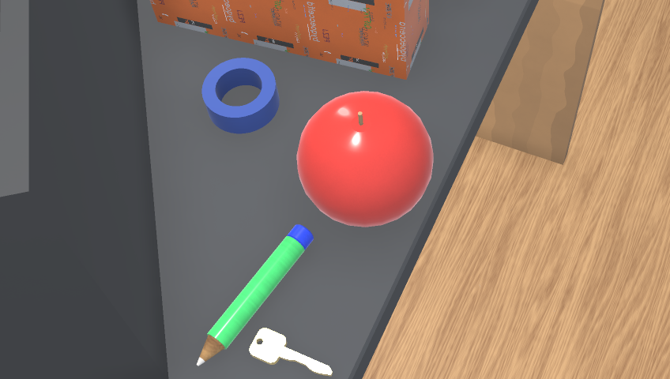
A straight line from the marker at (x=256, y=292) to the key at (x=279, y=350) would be four centimetres long.
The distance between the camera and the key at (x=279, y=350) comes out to fifty-three centimetres.
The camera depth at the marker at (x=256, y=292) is fifty-four centimetres.
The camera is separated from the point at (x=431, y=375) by one hundred twenty-four centimetres.
